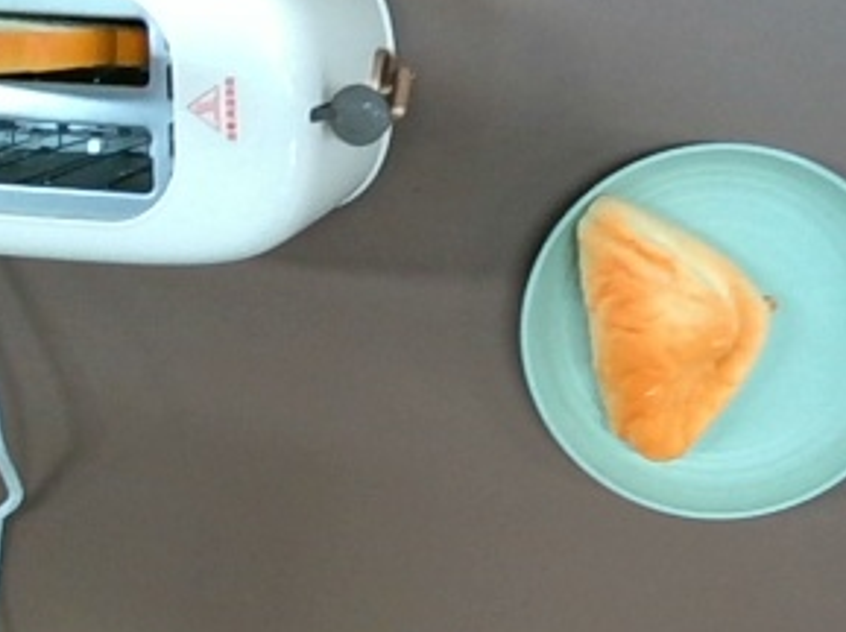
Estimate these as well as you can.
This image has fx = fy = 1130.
How wide should I open the fingers to get around the bread at pixel 674,311? In centimetres, please. No need to be exact. -> 9 cm
Between the bread at pixel 674,311 and the pale green plate at pixel 829,384, how far is it? In centimetres, please. No need to be exact. -> 10 cm
At what distance from the camera does the pale green plate appear? In centimetres, please. No need to be exact. -> 59 cm
